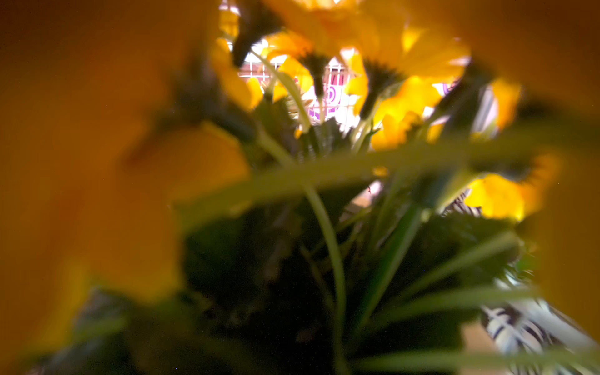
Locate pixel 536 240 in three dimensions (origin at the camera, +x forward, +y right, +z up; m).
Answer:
(0.073, 0.086, -0.019)

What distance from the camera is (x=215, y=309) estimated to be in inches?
2.99

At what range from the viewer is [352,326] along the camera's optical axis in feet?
0.262

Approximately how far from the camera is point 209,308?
0.249 ft

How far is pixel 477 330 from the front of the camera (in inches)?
2.67

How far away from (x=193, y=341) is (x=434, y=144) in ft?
0.305

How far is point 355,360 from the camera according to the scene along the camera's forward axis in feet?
0.234

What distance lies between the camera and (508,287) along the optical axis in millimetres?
82

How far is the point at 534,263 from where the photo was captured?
3.39 inches

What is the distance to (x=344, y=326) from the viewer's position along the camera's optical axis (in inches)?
3.31

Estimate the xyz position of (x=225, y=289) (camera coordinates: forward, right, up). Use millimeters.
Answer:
(79, -24, -37)

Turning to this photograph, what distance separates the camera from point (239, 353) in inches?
2.59

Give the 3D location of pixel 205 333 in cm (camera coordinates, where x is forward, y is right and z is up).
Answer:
(6.9, -2.8, -4.6)
